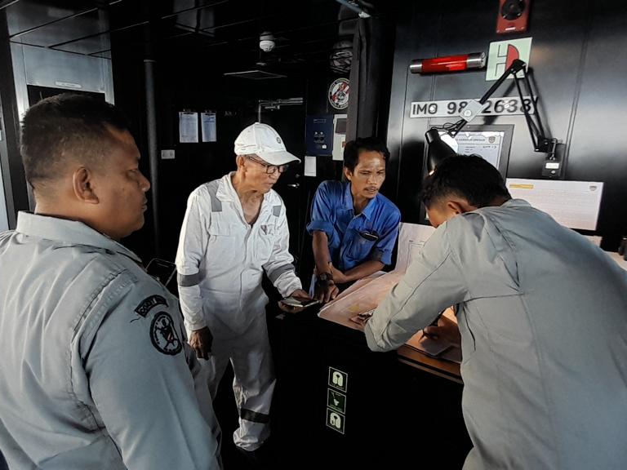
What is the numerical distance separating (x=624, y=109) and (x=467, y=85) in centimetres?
67

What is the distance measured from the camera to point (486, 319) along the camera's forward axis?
121cm

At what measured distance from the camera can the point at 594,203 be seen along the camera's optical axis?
83.4 inches

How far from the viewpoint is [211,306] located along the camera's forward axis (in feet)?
6.95

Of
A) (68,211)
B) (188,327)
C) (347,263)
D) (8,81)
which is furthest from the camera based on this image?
(8,81)

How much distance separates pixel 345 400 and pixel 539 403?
2.84 feet

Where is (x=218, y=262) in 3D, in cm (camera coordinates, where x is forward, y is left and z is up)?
(208, 48, -14)

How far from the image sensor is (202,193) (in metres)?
2.02

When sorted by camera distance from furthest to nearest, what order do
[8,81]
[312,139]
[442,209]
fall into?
[312,139] → [8,81] → [442,209]

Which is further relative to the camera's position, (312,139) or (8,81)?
(312,139)

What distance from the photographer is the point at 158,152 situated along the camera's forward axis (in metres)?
4.50

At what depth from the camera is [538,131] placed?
2171 mm

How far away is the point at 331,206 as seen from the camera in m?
2.70

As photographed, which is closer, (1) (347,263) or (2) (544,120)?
(2) (544,120)

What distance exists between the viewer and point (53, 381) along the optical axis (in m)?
0.71

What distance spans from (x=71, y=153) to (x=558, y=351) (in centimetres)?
121

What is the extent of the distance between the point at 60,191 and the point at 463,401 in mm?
1225

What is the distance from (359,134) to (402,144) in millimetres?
267

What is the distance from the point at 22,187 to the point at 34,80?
0.91 metres

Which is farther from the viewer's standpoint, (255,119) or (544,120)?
(255,119)

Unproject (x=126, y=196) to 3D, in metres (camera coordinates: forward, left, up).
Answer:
(0.88, 0.40, 0.08)

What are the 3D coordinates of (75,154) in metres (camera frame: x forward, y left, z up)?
(0.82, 0.48, 0.16)

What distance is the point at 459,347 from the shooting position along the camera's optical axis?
1714 millimetres
